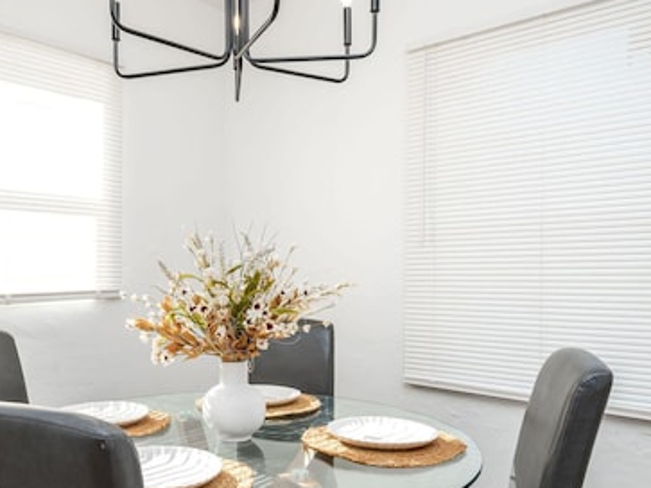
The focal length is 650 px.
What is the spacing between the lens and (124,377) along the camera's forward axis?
9.86 feet

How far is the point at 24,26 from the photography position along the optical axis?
8.66 ft

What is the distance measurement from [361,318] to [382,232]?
411mm

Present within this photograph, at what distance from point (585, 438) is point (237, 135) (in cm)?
264

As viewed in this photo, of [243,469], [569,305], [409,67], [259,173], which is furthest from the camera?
[259,173]

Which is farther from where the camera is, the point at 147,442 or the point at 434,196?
the point at 434,196

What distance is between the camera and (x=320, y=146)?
10.7ft

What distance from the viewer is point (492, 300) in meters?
2.69

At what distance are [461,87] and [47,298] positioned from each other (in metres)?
1.95

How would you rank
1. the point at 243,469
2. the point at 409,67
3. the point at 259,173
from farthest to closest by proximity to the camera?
1. the point at 259,173
2. the point at 409,67
3. the point at 243,469

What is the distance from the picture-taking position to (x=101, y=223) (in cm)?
294

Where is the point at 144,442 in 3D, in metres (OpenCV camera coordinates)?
(-0.50, 0.55, 1.73)

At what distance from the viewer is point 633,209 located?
7.84ft

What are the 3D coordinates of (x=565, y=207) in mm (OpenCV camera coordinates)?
(871, -129, 2526)

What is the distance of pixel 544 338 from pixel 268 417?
114 cm

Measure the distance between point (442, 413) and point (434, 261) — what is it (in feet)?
2.12

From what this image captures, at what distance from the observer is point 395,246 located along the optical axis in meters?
2.97

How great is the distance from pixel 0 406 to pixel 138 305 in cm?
217

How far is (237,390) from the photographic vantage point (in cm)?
173

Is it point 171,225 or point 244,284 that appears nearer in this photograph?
point 244,284

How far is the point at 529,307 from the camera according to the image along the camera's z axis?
8.51ft

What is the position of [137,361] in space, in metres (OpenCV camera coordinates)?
(-0.92, 0.57, 3.07)

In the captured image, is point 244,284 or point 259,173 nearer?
point 244,284
